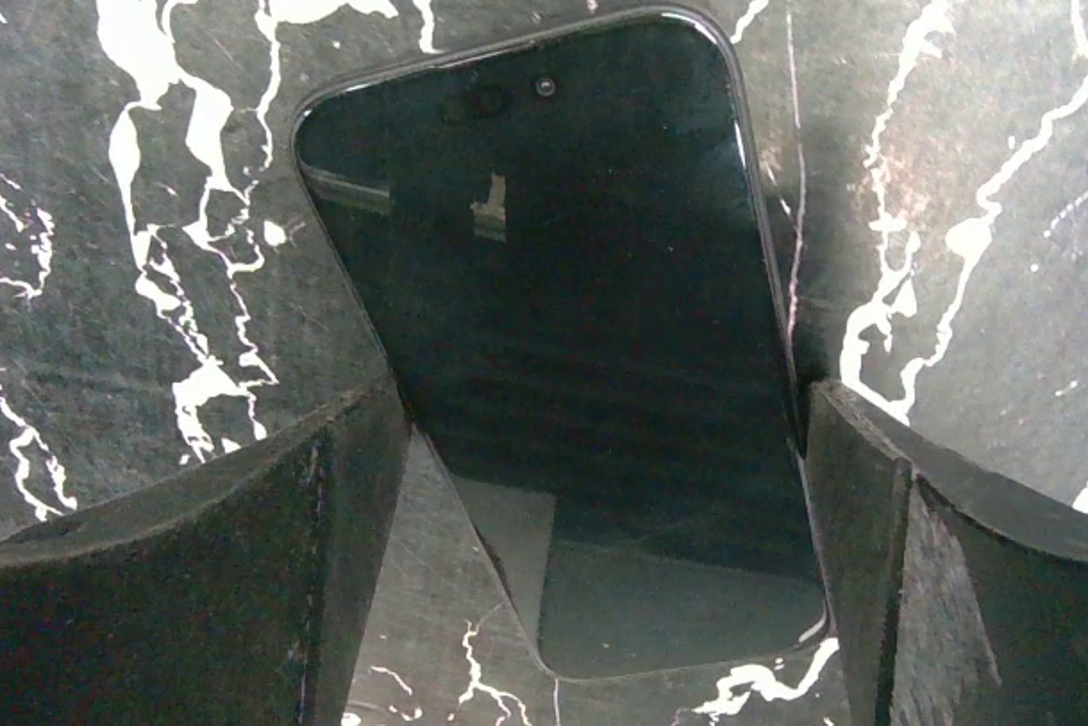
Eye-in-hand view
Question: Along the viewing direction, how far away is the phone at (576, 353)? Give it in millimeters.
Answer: roughly 139 millimeters

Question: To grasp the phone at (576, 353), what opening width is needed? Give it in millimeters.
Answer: roughly 71 millimeters

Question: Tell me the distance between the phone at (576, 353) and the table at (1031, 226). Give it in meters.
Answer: roughly 0.083 meters

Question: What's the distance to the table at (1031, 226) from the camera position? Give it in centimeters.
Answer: roughly 13.4 centimeters

